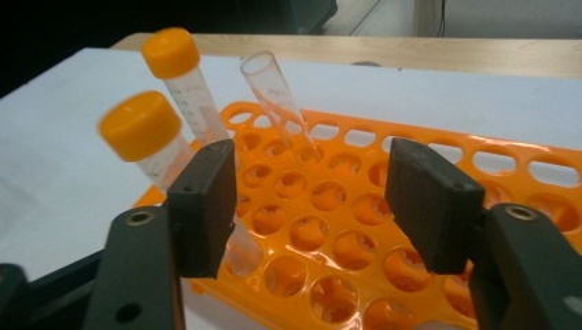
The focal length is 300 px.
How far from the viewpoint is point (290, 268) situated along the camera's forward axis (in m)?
0.131

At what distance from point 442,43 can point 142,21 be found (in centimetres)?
121.3

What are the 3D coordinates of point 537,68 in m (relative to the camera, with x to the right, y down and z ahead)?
(0.231, -0.091, 0.278)

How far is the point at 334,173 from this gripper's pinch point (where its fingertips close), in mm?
50

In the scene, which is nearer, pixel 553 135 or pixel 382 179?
pixel 382 179

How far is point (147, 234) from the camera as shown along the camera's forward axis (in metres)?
0.064

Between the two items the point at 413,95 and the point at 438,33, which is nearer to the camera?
the point at 413,95

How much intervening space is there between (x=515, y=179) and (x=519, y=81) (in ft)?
0.533

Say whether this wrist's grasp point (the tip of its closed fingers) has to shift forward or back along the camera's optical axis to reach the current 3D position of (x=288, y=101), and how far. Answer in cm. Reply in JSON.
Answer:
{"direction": "forward", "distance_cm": 2.6}

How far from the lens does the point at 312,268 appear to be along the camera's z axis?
12.7 cm

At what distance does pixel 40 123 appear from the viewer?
1.313ft

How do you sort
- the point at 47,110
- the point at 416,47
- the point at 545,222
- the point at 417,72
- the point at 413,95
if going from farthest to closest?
the point at 47,110 > the point at 416,47 > the point at 417,72 > the point at 413,95 > the point at 545,222

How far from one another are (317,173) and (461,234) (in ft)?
0.306

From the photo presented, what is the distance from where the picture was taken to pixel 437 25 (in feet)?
4.266

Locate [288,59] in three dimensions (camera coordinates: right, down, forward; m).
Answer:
(-0.002, -0.140, 0.399)

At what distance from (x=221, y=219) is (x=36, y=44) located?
42.78 inches

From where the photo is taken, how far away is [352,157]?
6.53 inches

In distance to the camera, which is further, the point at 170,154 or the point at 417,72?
the point at 417,72

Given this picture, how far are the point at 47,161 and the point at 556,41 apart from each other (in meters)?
0.553

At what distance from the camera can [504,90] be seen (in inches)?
9.57

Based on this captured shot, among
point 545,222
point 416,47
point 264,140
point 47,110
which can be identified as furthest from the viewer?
point 47,110

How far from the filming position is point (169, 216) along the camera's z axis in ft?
0.229

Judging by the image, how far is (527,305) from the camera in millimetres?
51

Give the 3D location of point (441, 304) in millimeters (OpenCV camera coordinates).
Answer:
(54, 50, 107)

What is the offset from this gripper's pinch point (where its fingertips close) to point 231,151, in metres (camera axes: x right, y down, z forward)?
(-0.027, -0.011, -0.020)

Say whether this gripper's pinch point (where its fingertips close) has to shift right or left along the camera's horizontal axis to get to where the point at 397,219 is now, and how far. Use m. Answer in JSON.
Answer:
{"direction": "right", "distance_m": 0.025}

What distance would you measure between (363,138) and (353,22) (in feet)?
6.510
